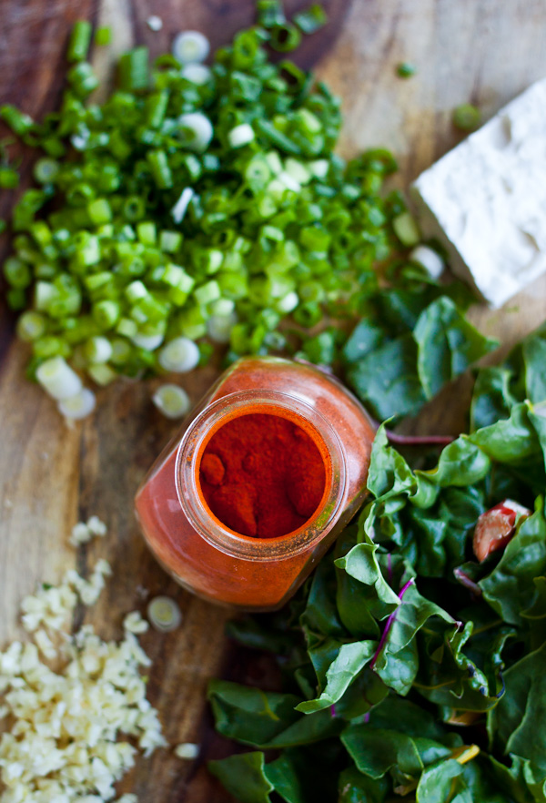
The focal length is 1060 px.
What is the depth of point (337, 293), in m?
0.363
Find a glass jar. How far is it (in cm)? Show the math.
Position in the image: (216, 541)
Edges: (187, 586), (328, 375)
Size in the image = sqrt((328 - 187)^2 + (586 - 375)^2) = 254 px
Actual size: about 7.3 cm
Depth = focal length * actual size / size in the image = 1060 * 7.3 / 254 = 30.5 cm
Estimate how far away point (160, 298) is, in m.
0.351
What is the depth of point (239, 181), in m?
0.351
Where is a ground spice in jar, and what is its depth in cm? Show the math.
Position in the image: (262, 475)
Edges: (213, 435), (312, 515)
Size in the image = sqrt((312 - 213)^2 + (515 - 435)^2) = 127 px
Actual size: about 3.6 cm
Depth = focal length * actual size / size in the image = 1060 * 3.6 / 127 = 30.0 cm
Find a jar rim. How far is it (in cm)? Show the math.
Position in the image: (202, 509)
Edges: (226, 396), (293, 556)
Size in the image = sqrt((293 - 226)^2 + (556 - 396)^2) = 173 px
Actual size: about 4.8 cm
Depth = focal length * actual size / size in the image = 1060 * 4.8 / 173 = 29.4 cm
